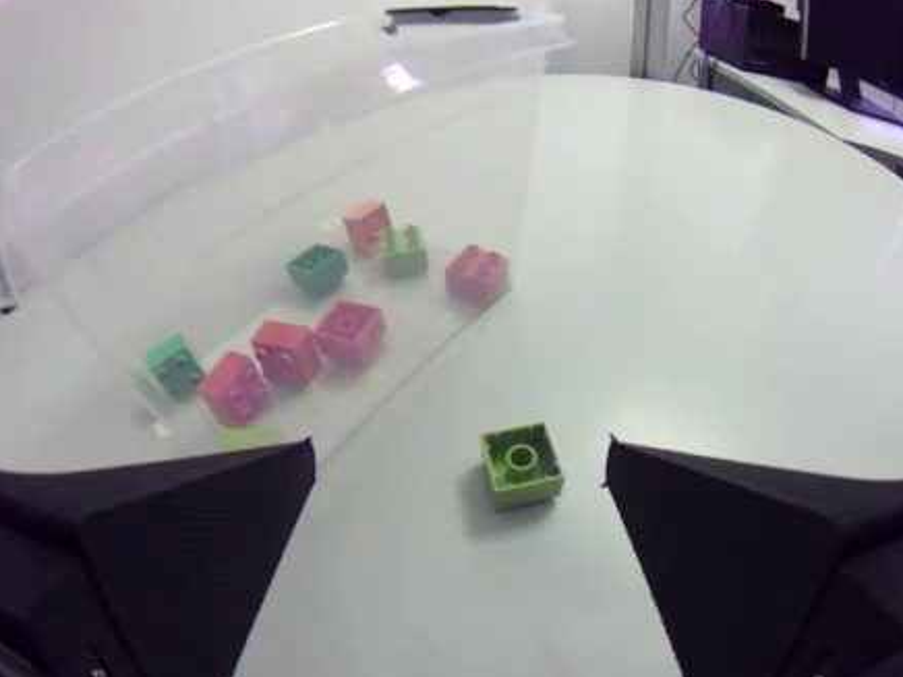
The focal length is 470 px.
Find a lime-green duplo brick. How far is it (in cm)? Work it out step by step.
Location: (522, 462)
Endpoints: (486, 473), (555, 459)
Size in pixels = √((555 − 486)² + (473 − 459)²) = 70 px
Real size ≈ 3.3 cm
Distance = focal length × real size ÷ size in pixels = 470 × 3.3 ÷ 70 = 22.2 cm
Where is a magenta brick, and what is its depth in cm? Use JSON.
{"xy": [351, 328], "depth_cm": 20.4}
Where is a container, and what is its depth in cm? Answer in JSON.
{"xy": [185, 214], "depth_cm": 10.6}
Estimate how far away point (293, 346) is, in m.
0.177
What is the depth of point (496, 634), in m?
0.164
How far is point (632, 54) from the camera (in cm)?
79.6
